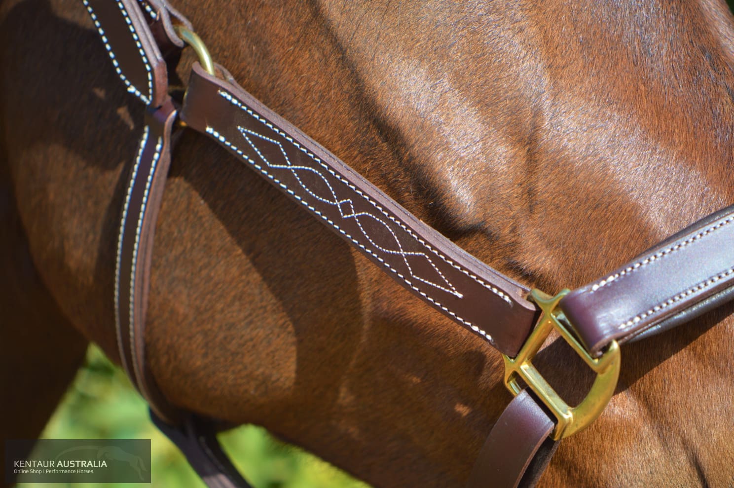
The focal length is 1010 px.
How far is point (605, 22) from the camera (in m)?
0.431
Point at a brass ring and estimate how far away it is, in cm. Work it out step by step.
Location: (197, 47)
Edges: (179, 25), (216, 75)
Size in the image = √((216 - 179)² + (75 - 25)²) = 62 px
Real size ≈ 2.8 cm
Depth = focal length · real size / size in the image = 1010 · 2.8 / 62 = 45.6 cm
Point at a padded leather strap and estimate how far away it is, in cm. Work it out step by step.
Location: (360, 213)
Edges: (190, 84), (528, 334)
Size in the image = √((528 - 190)² + (334 - 84)²) = 420 px
Real size ≈ 18.3 cm
Depth = focal length · real size / size in the image = 1010 · 18.3 / 420 = 44.0 cm
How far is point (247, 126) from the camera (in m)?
0.456
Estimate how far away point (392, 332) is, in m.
0.459
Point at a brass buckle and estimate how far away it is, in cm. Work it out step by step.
Location: (544, 390)
Edges: (530, 294), (590, 423)
Size in the image = √((590 - 530)² + (423 - 294)²) = 142 px
Real size ≈ 5.9 cm
Depth = focal length · real size / size in the image = 1010 · 5.9 / 142 = 42.0 cm
